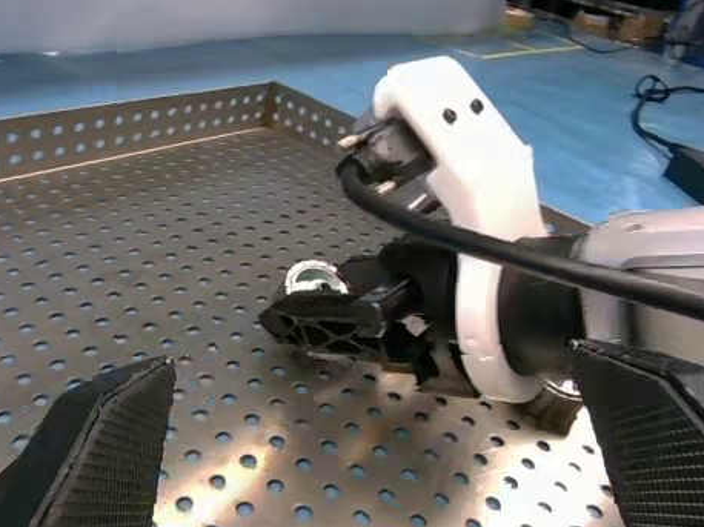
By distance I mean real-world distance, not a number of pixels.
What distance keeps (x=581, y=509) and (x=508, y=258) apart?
14.5 centimetres

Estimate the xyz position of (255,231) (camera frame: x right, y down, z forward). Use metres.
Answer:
(-0.058, -0.019, 0.363)

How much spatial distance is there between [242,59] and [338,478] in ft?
1.704

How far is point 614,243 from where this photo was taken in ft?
0.550

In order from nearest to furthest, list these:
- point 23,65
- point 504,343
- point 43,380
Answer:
point 504,343, point 43,380, point 23,65

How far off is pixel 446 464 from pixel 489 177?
0.388 feet

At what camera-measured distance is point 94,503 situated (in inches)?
2.74

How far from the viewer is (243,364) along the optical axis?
263 mm

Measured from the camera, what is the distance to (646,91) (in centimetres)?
85.7

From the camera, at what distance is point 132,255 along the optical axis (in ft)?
1.042

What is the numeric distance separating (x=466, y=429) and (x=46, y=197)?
26.7 centimetres

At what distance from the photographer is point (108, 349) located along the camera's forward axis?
0.254 meters

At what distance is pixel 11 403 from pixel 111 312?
6.6cm

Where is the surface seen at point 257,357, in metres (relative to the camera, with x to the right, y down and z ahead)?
(-0.042, 0.042, 0.270)

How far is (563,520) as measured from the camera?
229mm

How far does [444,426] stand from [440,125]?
0.135 meters

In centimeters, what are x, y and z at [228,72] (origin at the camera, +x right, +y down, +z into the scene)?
(-12.1, -18.6, 59.2)

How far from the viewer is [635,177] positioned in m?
0.570

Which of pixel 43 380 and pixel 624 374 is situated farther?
pixel 43 380

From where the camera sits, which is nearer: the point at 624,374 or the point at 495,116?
the point at 624,374

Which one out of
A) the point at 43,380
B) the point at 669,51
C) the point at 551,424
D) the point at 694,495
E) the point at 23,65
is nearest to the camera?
the point at 694,495

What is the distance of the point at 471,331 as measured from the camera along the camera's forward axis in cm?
18.8

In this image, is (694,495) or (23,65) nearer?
(694,495)
